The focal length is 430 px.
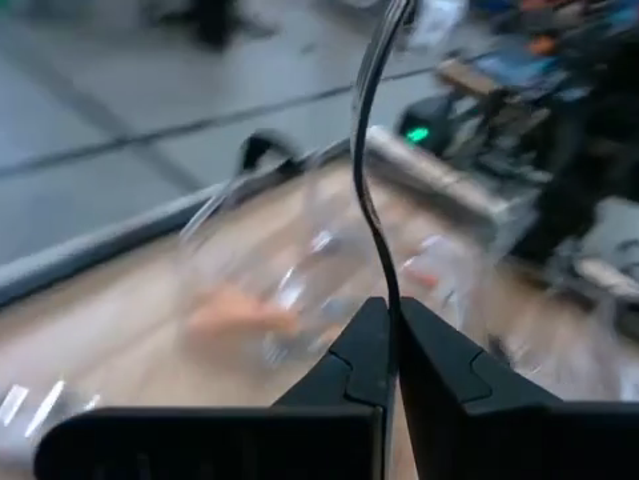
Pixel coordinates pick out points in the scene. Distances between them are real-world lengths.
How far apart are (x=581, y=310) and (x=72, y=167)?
1.983 m

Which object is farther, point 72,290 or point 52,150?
point 52,150

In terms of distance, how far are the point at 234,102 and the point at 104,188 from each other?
122.8cm

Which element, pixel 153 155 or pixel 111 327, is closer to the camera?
pixel 111 327

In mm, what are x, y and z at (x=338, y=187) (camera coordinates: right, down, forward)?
(33, -86, 705)

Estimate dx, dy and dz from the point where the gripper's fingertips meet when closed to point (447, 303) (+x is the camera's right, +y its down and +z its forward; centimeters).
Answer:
(15.2, 6.4, 45.2)

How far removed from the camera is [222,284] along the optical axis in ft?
1.573

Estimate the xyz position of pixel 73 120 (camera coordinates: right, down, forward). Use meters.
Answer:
(-1.182, -0.576, 2.171)

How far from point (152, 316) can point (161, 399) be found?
0.087 meters

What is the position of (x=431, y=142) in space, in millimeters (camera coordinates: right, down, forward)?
(519, -449, 1947)

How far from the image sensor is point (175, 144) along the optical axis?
225.8 cm

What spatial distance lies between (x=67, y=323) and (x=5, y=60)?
269.5 cm

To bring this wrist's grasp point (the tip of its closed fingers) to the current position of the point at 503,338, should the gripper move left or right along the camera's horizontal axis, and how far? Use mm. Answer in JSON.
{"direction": "right", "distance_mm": 220}

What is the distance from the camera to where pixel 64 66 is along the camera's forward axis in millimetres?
2555

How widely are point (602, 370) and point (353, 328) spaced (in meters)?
0.606

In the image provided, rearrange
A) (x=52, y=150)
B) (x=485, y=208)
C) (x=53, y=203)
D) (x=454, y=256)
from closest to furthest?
1. (x=454, y=256)
2. (x=485, y=208)
3. (x=53, y=203)
4. (x=52, y=150)

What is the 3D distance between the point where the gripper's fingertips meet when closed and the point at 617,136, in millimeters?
287

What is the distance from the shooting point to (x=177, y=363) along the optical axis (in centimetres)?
39.5

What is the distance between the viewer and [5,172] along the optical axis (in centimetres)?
178.6

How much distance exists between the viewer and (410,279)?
0.575 meters

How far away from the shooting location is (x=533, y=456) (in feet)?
0.127

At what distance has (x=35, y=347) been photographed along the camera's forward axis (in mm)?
372

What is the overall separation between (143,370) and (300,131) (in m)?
2.533

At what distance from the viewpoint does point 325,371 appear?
0.221 ft

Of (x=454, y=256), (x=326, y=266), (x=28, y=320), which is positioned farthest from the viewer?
(x=454, y=256)

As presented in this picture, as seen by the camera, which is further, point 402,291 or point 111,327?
point 402,291

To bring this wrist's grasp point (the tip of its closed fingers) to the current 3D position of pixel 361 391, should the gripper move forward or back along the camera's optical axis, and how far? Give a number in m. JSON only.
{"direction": "back", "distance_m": 0.047}
